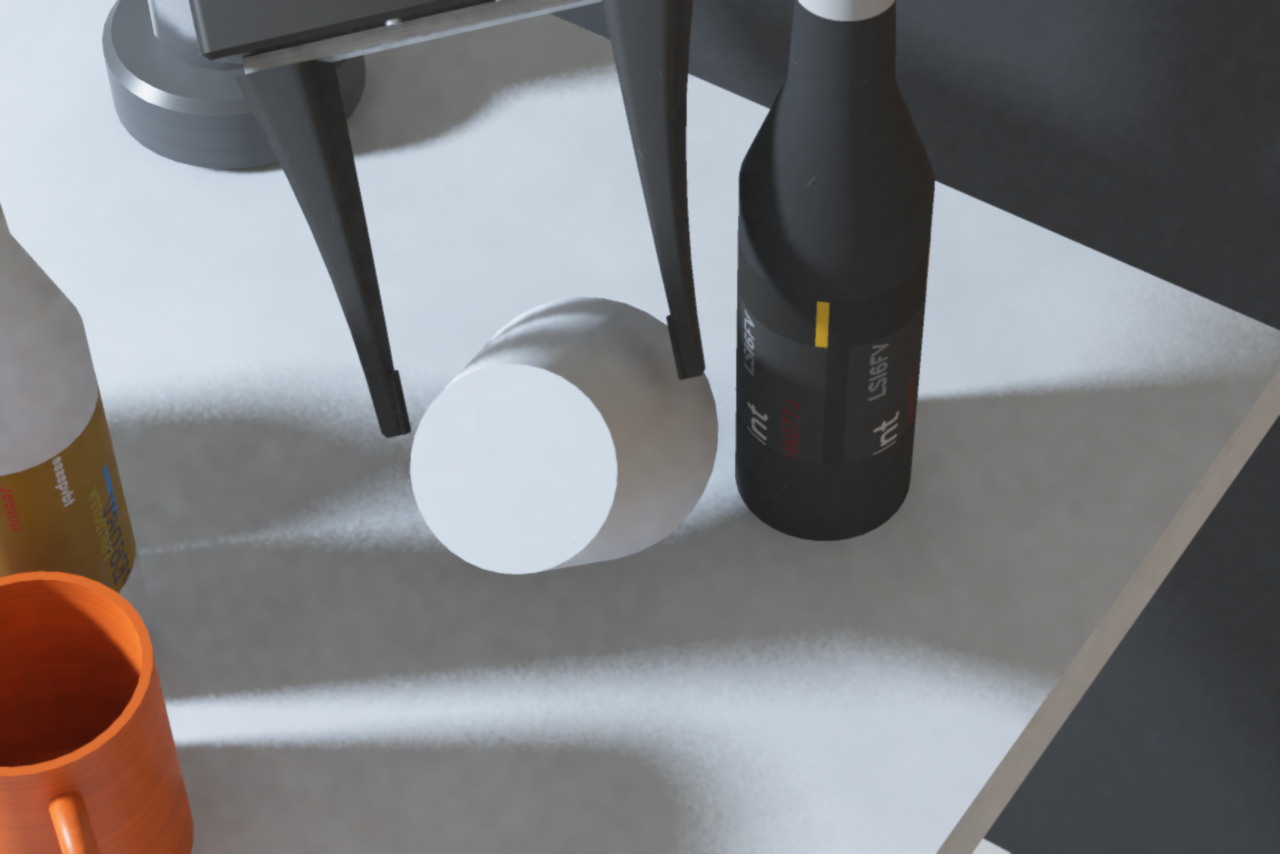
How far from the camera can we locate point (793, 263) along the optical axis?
868mm

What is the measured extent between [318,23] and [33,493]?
0.162 m

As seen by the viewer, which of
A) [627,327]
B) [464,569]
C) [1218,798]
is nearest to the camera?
[627,327]

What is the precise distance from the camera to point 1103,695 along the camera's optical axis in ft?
5.235

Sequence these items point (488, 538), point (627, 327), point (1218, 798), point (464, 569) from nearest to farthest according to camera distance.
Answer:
point (488, 538) < point (627, 327) < point (464, 569) < point (1218, 798)

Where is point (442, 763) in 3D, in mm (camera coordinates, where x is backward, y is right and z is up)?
(-905, -62, -106)

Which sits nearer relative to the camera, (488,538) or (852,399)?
(488,538)

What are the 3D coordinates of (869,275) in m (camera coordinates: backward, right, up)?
(-0.869, 0.069, 0.046)

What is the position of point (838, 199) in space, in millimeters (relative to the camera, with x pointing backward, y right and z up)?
(-851, 59, 67)

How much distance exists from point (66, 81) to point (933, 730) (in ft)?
1.460

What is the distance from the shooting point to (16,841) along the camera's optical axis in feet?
2.696

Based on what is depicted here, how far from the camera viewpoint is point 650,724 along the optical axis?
0.913 metres

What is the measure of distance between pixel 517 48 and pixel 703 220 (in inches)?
4.76

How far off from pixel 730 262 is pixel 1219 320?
17.7 cm

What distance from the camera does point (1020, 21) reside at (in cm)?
129.9

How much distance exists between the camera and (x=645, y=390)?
33.73 inches

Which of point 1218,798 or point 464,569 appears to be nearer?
point 464,569

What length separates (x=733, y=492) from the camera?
977mm

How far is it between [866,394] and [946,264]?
0.151 meters

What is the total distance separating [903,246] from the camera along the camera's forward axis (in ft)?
2.846

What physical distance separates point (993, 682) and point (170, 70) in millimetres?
390

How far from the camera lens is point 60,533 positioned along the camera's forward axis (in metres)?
0.862
